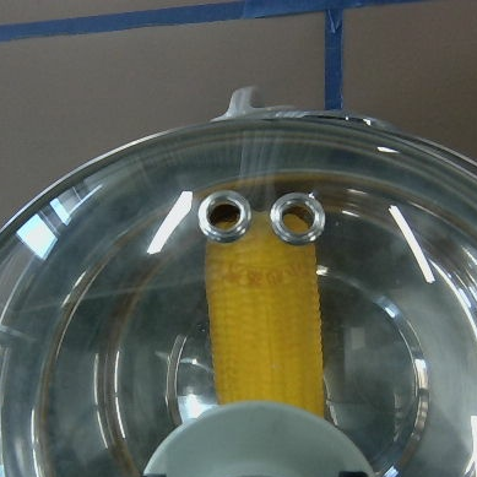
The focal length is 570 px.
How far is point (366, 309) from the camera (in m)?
0.288
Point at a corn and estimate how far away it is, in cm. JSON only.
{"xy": [261, 278], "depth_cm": 23.4}
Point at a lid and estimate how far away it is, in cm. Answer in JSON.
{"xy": [422, 303], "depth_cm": 26.4}
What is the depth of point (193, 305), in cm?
28.1
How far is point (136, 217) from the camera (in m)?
0.223
